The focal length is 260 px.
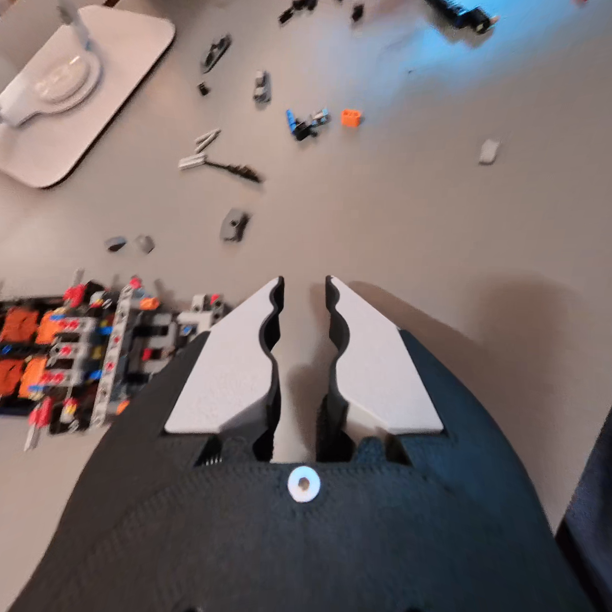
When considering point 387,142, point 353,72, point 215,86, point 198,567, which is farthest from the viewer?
point 215,86

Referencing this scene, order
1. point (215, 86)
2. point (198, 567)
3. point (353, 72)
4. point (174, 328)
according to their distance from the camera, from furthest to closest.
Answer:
1. point (215, 86)
2. point (353, 72)
3. point (174, 328)
4. point (198, 567)

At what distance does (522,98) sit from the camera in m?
0.192

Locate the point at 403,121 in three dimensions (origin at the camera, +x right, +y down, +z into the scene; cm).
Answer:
(7.8, -14.7, 20.4)

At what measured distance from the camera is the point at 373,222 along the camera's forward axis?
0.187 m

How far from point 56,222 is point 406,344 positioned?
31.5cm

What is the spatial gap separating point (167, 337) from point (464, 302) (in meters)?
0.192

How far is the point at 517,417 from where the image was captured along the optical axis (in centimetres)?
14.3

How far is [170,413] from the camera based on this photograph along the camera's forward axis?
0.216ft

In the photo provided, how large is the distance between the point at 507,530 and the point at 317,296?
0.144 metres

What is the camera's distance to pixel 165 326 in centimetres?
18.0

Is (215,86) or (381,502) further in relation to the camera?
(215,86)

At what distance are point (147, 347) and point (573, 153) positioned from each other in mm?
321

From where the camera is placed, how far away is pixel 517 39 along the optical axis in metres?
0.206

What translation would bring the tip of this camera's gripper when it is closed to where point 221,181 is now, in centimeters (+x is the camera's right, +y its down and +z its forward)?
(-7.2, -9.0, 6.7)

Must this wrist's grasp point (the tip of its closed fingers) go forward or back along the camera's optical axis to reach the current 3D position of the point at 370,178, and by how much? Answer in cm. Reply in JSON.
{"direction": "forward", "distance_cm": 4.4}

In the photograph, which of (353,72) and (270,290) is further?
(353,72)

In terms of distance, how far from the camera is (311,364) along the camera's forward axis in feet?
0.551

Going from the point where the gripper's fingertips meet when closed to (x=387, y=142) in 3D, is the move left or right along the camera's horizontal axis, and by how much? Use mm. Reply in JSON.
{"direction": "right", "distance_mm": 64}

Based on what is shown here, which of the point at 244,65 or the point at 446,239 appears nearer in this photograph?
the point at 446,239

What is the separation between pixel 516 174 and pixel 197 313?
9.36 inches

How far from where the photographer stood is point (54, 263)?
0.224 metres

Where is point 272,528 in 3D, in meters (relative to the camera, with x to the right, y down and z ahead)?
(-0.006, 0.038, 0.044)

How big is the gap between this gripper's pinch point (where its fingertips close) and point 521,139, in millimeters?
189

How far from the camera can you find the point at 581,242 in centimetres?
16.0

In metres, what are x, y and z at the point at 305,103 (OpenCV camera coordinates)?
(0.000, -0.177, 0.225)

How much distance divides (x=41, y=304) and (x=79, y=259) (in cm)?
4.9
